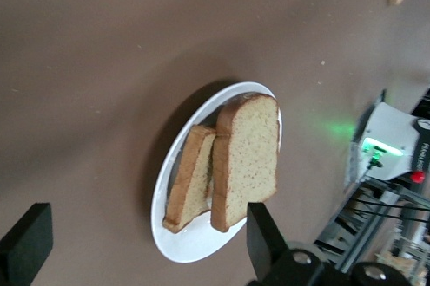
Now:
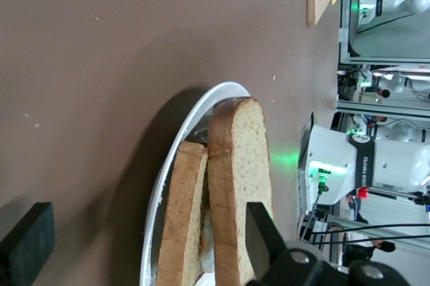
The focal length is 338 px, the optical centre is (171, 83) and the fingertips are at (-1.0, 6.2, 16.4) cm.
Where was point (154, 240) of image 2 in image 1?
[169, 182]
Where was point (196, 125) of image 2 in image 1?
[213, 112]
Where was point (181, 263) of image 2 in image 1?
[183, 200]
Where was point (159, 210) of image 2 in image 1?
[175, 165]
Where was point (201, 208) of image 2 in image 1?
[209, 168]
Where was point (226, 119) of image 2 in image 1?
[230, 112]
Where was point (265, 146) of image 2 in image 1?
[275, 130]
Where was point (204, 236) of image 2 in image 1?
[210, 186]
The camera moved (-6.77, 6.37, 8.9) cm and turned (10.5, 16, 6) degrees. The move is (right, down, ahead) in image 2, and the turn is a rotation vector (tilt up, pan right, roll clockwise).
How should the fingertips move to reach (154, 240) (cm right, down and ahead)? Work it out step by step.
In image 1: (169, 182)
Lens distortion: small
Without the rotation = (169, 182) rotated by (-10.5, -16, -6) degrees = (83, 265)
Parallax in x = 83 − 154 = -71 px
Pixels from centre = 83 − 171 = -88 px
Depth = (focal length × move right − pixels from centre × move ahead) / parallax = (338 × (-6.77) − (-88) × 8.9) / (-71) = (-2288.26 − (-783.2)) / (-71) = -1505.06 / (-71) = 21.2 cm
Right of the camera = (x − centre x) × depth / focal length = (154 − 171) × 21.2 / 338 = -1.1 cm
Down from the camera = (y − centre y) × depth / focal length = (240 − 83) × 21.2 / 338 = 9.8 cm
Offset = (right, down, depth) − fingertips = (-1.1, 9.8, 21.2) − (-1.0, 6.2, 16.4) = (-0.1, 3.6, 4.8) cm
Between the fingers? no
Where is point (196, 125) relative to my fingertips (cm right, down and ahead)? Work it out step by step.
In image 1: (213, 112)
Lens distortion: small
Without the rotation = (213, 112) rotated by (-10.5, -16, -6) degrees = (124, 177)
Parallax in x = 124 − 196 = -72 px
Pixels from centre = 124 − 171 = -47 px
Depth = (focal length × move right − pixels from centre × move ahead) / parallax = (338 × (-6.77) − (-47) × 8.9) / (-72) = (-2288.26 − (-418.3)) / (-72) = -1869.96 / (-72) = 26.0 cm
Right of the camera = (x − centre x) × depth / focal length = (196 − 171) × 26.0 / 338 = 1.9 cm
Down from the camera = (y − centre y) × depth / focal length = (125 − 83) × 26.0 / 338 = 3.2 cm
Offset = (right, down, depth) − fingertips = (1.9, 3.2, 26.0) − (-1.0, 6.2, 16.4) = (2.9, -3.0, 9.6) cm
Between the fingers? no
